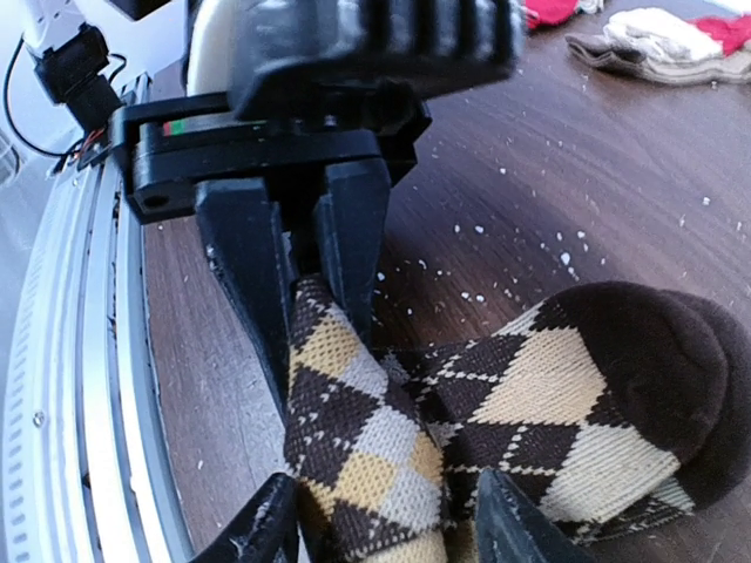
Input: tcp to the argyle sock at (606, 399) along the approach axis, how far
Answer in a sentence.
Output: Along the tool axis, the argyle sock at (606, 399) sits beyond the tool tip by 1.8 centimeters.
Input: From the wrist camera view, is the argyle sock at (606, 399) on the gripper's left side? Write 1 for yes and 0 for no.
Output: 0
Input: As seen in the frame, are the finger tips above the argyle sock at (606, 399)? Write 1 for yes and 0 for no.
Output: 0.
